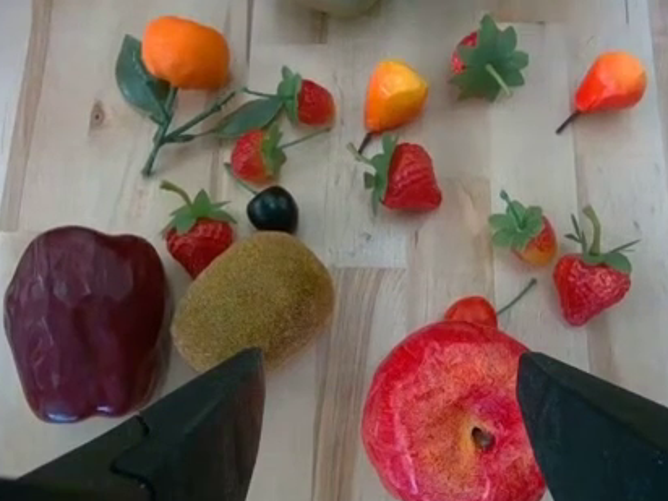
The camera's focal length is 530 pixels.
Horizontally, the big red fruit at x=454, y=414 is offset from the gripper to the right.
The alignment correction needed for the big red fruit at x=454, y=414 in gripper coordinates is 2.8 centimeters right and 5.1 centimeters down.
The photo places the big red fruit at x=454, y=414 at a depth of 18.4 centimeters.
